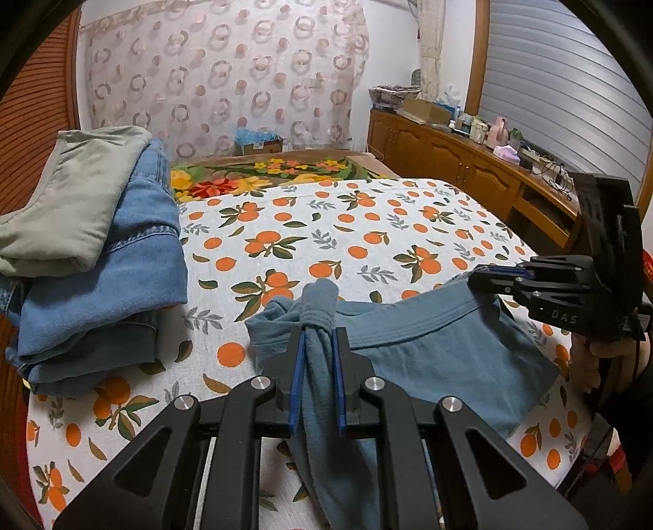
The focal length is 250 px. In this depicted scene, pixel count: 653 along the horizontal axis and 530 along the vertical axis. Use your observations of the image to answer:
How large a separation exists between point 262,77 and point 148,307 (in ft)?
6.498

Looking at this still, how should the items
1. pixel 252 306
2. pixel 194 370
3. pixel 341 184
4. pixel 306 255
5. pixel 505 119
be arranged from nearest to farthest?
1. pixel 194 370
2. pixel 252 306
3. pixel 306 255
4. pixel 341 184
5. pixel 505 119

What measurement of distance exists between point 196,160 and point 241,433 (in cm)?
208.0

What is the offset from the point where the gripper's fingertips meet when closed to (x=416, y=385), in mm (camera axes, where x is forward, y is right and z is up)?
(20, 65, -40)

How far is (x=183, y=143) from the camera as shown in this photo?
1.525 metres

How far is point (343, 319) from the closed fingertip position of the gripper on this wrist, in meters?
0.050

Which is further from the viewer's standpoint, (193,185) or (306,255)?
(193,185)

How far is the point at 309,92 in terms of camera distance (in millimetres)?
1576

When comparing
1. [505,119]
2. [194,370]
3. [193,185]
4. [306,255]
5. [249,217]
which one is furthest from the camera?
[505,119]

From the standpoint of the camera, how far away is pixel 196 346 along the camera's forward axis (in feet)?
0.545

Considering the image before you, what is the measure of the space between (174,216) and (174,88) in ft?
6.234

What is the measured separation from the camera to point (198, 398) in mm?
138

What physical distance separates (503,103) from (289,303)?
6.464ft

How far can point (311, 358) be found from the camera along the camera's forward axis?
0.367ft

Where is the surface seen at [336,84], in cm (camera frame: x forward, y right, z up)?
(157.1, 13.2, 150.2)

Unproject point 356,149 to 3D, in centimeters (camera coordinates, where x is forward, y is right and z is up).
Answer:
(200.6, 31.5, 110.4)

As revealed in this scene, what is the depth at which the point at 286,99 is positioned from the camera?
157.4cm

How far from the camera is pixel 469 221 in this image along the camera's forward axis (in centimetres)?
33.7

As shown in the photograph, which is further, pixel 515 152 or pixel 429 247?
pixel 515 152

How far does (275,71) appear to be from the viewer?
1.396 m

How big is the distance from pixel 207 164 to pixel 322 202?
3.570ft

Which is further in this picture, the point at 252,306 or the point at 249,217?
the point at 249,217

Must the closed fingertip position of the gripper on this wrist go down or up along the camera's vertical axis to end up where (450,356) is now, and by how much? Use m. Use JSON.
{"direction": "down", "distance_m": 0.025}

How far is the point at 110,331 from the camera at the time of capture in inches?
4.76

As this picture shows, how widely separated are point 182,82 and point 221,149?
2.141 feet

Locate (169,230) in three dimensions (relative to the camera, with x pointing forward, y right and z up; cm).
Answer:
(15.8, -11.0, 3.2)

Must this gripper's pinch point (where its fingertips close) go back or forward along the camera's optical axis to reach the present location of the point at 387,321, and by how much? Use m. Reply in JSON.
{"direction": "forward", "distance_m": 0.044}
